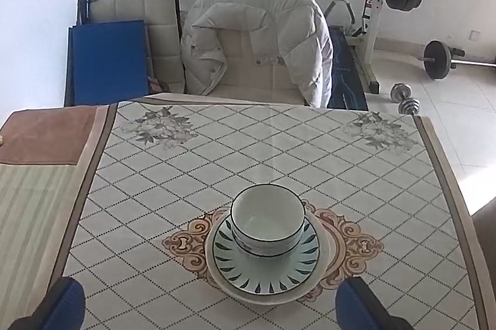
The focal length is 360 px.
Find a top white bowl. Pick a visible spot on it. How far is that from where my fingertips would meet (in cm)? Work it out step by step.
Where the fingertips would meet: pixel (208, 274), depth ≈ 13.1 cm
Top white bowl: pixel (268, 215), depth ≈ 55.5 cm
Ahead = object depth − fingertip depth = 55.5 − 13.1 = 42.4 cm
Right of the fingertips ≈ 9.4 cm
Down from the fingertips ≈ 1.9 cm
Total distance = √(ahead² + right² + down²) = √(42.4² + 9.4² + 1.9²) = 43.5 cm
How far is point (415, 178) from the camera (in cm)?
71.9
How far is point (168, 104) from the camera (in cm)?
92.7
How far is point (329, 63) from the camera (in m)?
1.337
